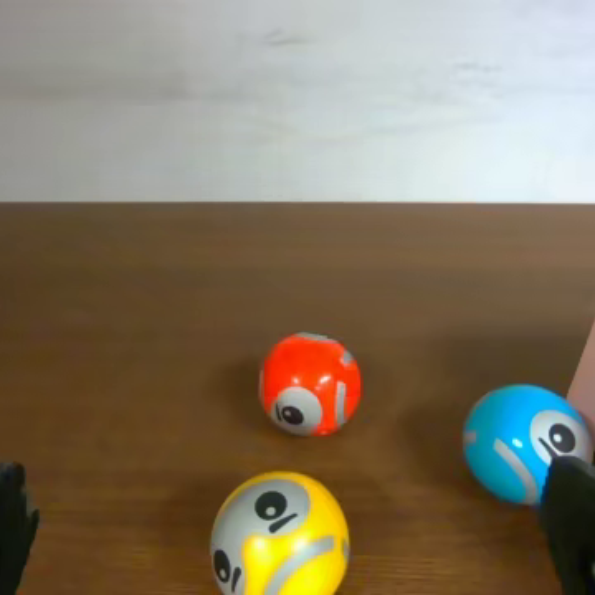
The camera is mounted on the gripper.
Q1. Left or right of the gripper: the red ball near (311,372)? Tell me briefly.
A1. To reach the red ball near (311,372), the hand has to go right.

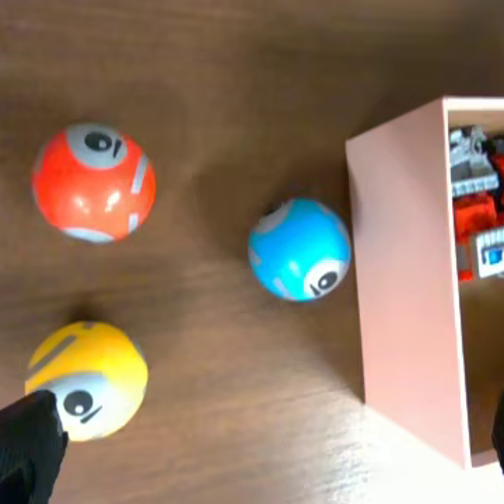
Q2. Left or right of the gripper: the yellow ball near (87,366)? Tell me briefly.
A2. To reach the yellow ball near (87,366), the hand has to go left.

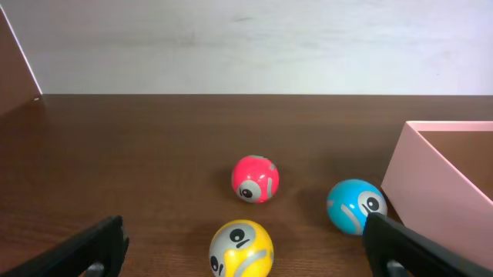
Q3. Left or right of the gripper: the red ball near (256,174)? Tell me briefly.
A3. To reach the red ball near (256,174), the hand has to go right.

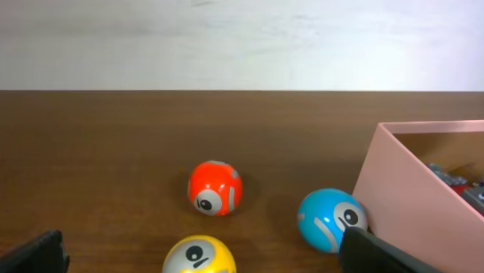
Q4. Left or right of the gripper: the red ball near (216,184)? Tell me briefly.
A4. To reach the red ball near (216,184), the hand has to go right.

